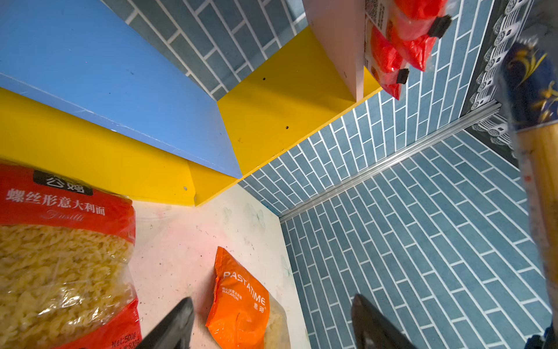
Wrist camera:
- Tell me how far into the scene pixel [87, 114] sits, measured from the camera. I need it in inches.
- 7.3 in.
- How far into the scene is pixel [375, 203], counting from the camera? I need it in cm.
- 81.7 cm.
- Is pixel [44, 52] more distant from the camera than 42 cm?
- No.
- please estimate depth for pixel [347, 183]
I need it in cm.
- 90.4 cm.
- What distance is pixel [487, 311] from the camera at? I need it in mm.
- 538 mm.
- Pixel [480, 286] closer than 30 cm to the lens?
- No.
